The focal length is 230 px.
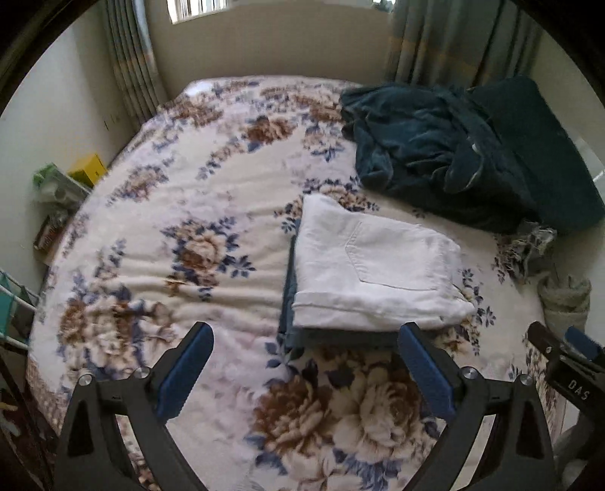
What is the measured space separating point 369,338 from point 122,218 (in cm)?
64.1

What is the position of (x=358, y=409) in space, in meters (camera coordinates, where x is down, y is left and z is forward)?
(0.260, -0.096, 0.322)

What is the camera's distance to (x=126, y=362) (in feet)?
1.064

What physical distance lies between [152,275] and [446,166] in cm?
75.1

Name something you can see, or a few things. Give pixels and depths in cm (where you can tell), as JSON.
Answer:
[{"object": "teal cushion", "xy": [529, 143]}, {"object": "white pants", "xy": [374, 272], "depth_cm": 32.2}, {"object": "floral bedspread", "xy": [181, 211], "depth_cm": 49.6}, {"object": "darker folded garment", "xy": [291, 298]}]

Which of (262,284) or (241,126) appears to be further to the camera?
(241,126)

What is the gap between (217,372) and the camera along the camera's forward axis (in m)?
0.339

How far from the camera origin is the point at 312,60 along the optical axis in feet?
3.694

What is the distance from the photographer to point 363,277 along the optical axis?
0.315 metres

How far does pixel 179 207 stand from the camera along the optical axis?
0.501m

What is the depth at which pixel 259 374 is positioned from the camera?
0.344 meters

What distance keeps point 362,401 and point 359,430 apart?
2.19 inches

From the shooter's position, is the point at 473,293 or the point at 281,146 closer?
the point at 473,293

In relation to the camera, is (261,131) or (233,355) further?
(261,131)

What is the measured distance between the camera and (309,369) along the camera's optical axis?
353 mm

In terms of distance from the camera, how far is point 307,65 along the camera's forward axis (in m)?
1.164

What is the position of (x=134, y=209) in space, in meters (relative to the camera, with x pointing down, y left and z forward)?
(-0.126, 0.452, 0.498)

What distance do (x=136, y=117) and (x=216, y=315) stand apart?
7.566 ft
